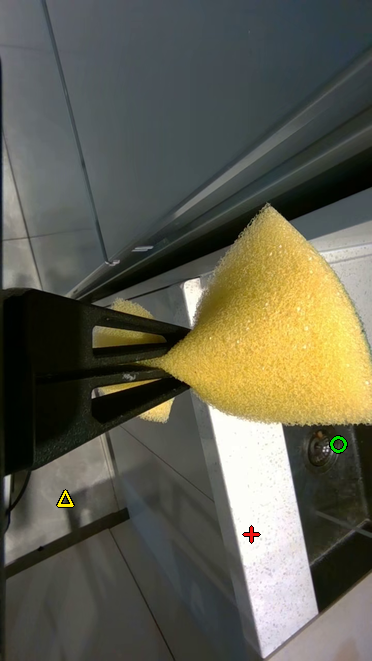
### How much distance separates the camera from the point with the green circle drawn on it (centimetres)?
Its depth is about 80 cm.

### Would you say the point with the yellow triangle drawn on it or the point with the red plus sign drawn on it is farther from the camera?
The point with the yellow triangle drawn on it, it's more distant.

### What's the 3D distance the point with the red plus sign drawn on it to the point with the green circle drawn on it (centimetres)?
Around 49 cm.

